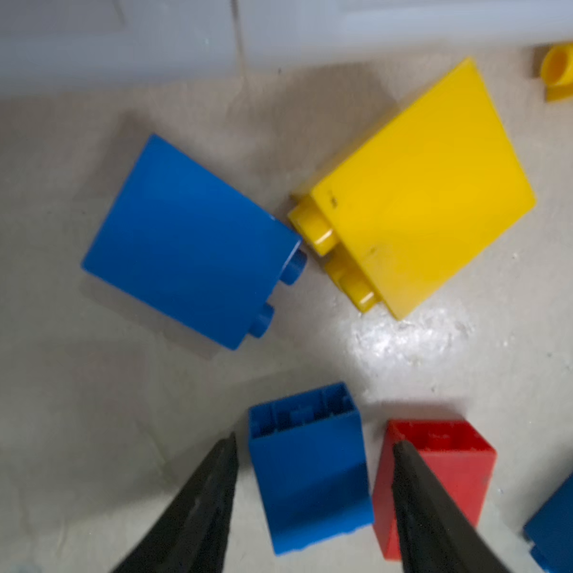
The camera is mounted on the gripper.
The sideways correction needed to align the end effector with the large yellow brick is 2.0 cm right.
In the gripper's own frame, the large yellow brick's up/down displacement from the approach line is 7.4 cm up.
